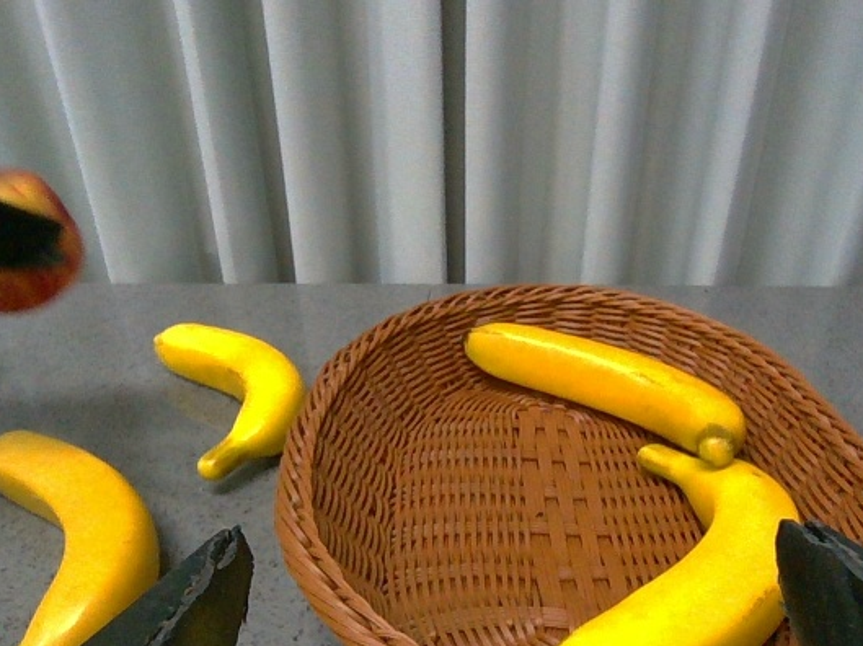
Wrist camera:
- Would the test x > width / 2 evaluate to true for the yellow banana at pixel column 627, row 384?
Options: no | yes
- yes
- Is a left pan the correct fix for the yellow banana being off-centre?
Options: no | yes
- no
